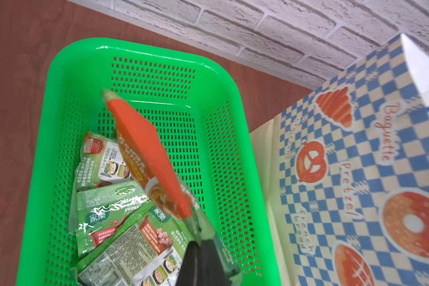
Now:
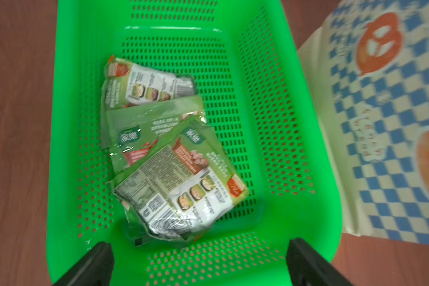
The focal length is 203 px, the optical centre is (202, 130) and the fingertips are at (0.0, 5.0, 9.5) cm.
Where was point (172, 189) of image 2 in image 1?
[136, 273]
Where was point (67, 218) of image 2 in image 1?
out of view
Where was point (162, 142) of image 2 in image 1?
[130, 221]
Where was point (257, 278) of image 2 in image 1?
out of view
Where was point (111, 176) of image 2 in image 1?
[75, 261]
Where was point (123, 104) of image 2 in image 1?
[95, 183]
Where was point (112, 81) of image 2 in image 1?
[86, 159]
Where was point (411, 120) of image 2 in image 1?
[330, 232]
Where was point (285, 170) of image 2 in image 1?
[238, 249]
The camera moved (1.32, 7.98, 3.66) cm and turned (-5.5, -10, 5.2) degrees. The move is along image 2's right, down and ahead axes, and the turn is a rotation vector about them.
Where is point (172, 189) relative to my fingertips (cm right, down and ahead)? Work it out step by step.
Same point in image 1: (136, 273)
Lens distortion: small, but non-square pixels can throw off triangulation
Estimated depth ≈ 23.3 cm
Right of the camera ≈ -3.4 cm
Down from the camera ≈ 6.3 cm
Offset = (right, down, depth) − fingertips = (-3.4, 6.3, 23.3) − (0.0, 5.0, 9.5) = (-3.4, 1.3, 13.8) cm
Between the fingers? no
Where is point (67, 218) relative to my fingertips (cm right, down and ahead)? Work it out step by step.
Same point in image 1: out of view, so can't triangulate
Estimated depth ≈ 16.6 cm
Right of the camera ≈ -11.0 cm
Down from the camera ≈ 6.8 cm
Offset = (right, down, depth) − fingertips = (-11.0, 6.8, 16.6) − (0.0, 5.0, 9.5) = (-11.0, 1.8, 7.1) cm
Between the fingers? no
